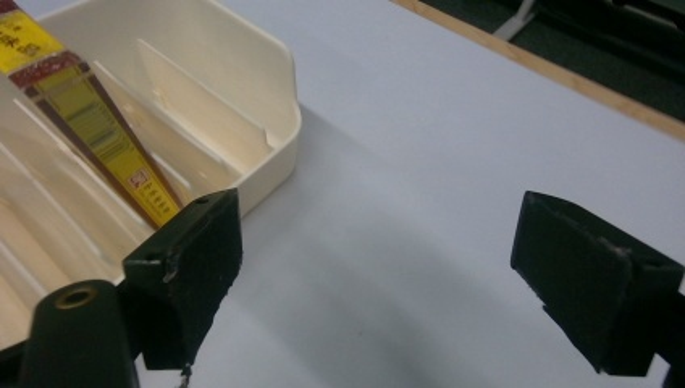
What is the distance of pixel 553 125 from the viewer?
311mm

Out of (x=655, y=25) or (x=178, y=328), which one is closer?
(x=178, y=328)

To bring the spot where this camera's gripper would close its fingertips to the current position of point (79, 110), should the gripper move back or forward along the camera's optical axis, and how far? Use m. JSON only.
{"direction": "forward", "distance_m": 0.030}

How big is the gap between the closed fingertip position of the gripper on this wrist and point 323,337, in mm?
121

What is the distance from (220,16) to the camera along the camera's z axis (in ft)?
0.715

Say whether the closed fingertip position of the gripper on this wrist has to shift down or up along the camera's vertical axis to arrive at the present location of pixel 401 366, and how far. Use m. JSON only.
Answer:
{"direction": "down", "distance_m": 0.091}

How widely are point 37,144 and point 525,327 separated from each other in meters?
0.330

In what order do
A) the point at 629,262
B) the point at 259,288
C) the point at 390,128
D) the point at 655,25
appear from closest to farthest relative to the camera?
1. the point at 629,262
2. the point at 259,288
3. the point at 390,128
4. the point at 655,25

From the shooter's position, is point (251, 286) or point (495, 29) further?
point (495, 29)

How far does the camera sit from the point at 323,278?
0.222 meters

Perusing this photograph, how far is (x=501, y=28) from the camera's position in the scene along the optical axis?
1.523 meters

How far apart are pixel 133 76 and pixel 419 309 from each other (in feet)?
0.837

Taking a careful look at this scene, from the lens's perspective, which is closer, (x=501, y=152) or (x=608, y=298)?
(x=608, y=298)

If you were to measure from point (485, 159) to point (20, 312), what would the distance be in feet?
1.063

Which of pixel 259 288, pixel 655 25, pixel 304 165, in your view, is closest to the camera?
pixel 259 288

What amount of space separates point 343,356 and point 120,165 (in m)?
0.155

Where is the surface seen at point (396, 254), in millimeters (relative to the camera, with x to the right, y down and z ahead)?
(37, 41, 235)

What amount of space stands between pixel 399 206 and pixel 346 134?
7.7cm

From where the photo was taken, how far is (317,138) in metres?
0.285

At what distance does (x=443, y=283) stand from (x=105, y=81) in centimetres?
25.8

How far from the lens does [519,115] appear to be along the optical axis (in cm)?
31.5

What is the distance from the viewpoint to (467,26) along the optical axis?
16.44 inches

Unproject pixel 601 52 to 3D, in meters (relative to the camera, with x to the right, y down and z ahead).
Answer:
(1.149, -0.624, 1.539)

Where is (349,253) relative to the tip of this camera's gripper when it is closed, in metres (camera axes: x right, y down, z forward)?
(-0.004, 0.033, 0.121)

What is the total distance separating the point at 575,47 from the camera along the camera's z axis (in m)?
1.541

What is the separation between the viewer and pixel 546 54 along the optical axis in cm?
150.3

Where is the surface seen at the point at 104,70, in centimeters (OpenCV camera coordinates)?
(-15.2, -7.9, 22.3)
